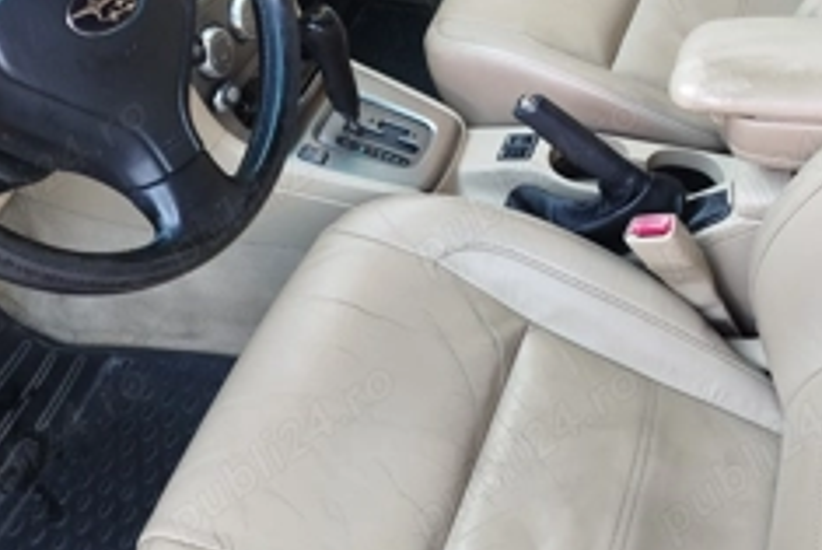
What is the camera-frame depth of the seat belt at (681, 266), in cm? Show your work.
Edge pixels: (628, 222), (738, 331)
True span parallel to the image plane ≈ 15.2 cm
Span in the image = sqrt((738 - 628)^2 + (331 - 222)^2) = 155 px
Focal length ≈ 970 px
Distance from the camera = focal length * true span / span in the image = 970 * 15.2 / 155 = 95.1 cm
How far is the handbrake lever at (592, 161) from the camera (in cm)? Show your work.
Edge pixels: (515, 107), (683, 212)
True span parallel to the image plane ≈ 19.8 cm
Span in the image = sqrt((683 - 515)^2 + (212 - 107)^2) = 198 px
Distance from the camera = focal length * true span / span in the image = 970 * 19.8 / 198 = 97.0 cm
